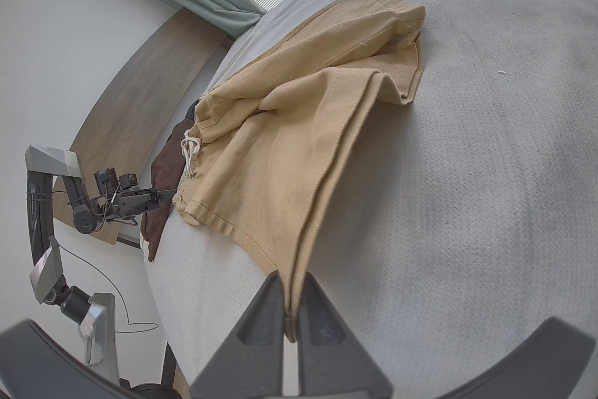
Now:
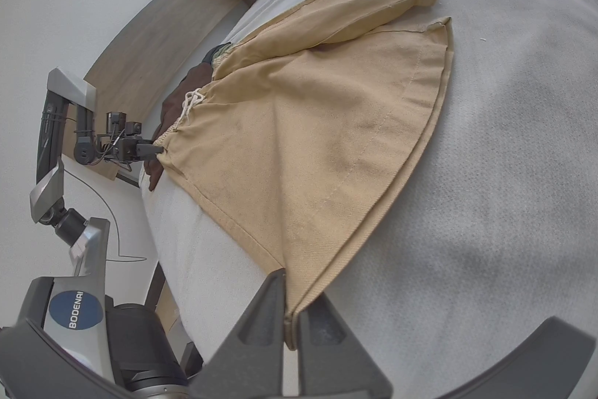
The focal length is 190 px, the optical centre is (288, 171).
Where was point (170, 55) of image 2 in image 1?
[156, 111]
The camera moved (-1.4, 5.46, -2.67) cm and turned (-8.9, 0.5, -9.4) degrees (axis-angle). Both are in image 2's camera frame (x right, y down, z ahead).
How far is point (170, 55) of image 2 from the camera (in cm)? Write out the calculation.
Same point in image 1: (156, 111)
Lens distortion: too large to triangulate
Estimated depth ≈ 82.3 cm
